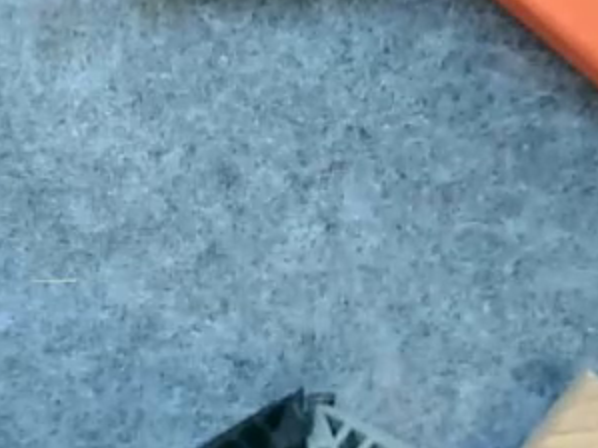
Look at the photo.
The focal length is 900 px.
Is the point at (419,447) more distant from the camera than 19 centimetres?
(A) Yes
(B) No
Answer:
B
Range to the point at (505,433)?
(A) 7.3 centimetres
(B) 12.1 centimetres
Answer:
B
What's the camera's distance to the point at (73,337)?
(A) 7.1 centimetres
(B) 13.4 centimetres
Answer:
B
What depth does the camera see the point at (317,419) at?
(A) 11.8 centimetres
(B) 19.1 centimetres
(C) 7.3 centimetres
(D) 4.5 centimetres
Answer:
A
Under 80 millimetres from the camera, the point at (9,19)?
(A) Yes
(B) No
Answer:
B
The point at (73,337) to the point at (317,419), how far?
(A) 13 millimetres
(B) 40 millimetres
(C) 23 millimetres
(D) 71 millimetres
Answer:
B
